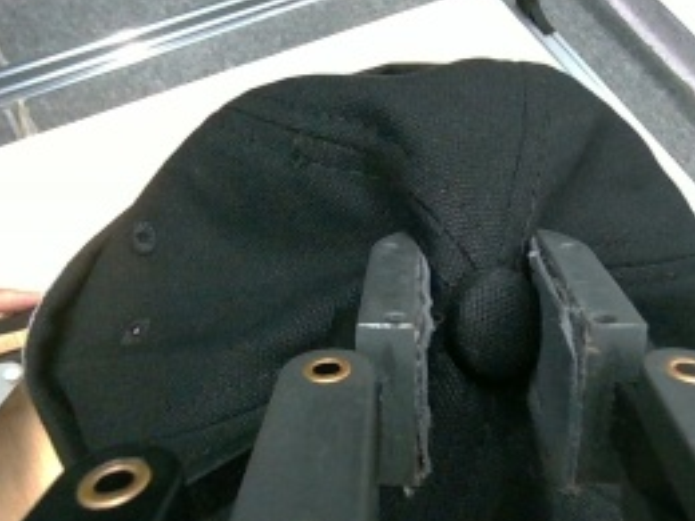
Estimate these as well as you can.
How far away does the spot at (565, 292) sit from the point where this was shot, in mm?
roughly 83 mm
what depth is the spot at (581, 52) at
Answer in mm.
roughly 1340 mm
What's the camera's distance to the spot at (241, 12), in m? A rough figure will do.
roughly 1.35 m
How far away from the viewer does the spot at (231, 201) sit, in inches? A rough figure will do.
roughly 6 in
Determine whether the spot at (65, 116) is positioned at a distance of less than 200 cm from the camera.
yes
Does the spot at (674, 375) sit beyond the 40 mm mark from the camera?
yes
